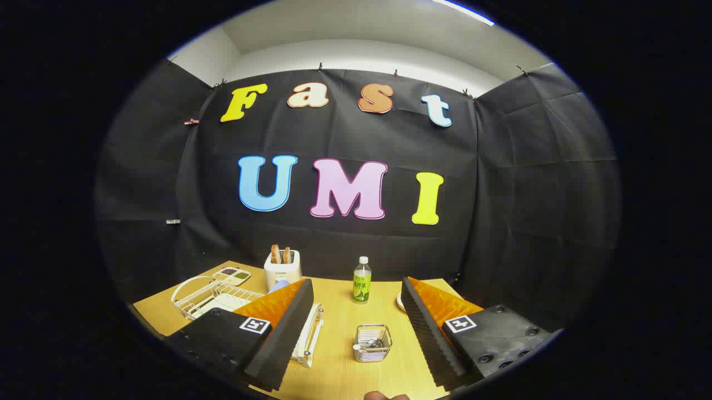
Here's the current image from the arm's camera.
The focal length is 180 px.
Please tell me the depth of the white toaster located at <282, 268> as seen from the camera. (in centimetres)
52 centimetres
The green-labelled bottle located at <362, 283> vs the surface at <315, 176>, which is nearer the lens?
The green-labelled bottle located at <362, 283>
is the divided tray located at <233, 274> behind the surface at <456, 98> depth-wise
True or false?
False
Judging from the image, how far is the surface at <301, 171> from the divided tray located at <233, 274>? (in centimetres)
63 centimetres
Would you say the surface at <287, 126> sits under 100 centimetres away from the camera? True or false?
True
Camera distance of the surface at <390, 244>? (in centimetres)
86 centimetres
